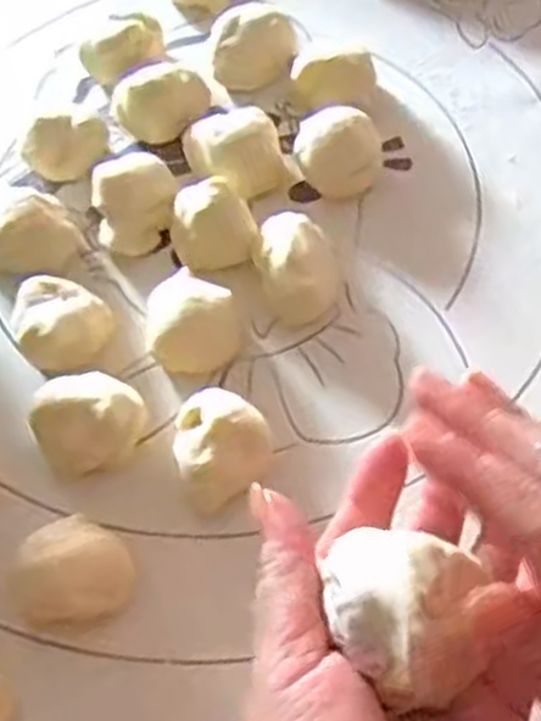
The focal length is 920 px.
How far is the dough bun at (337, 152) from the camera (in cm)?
45.4
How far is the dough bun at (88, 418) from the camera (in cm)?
37.9
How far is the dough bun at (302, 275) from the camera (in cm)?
42.5
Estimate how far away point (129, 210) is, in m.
0.433
